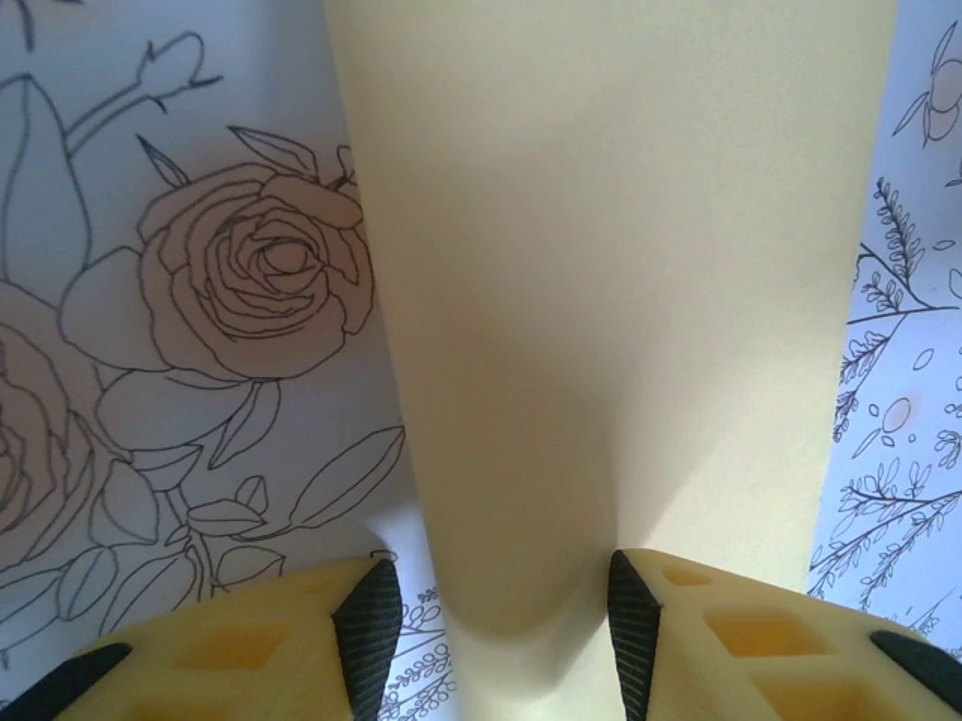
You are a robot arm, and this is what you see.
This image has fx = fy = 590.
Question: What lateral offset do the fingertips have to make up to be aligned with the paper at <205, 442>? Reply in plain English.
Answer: The left/right displacement of the paper at <205, 442> relative to the tool tip is 3.7 centimetres left.

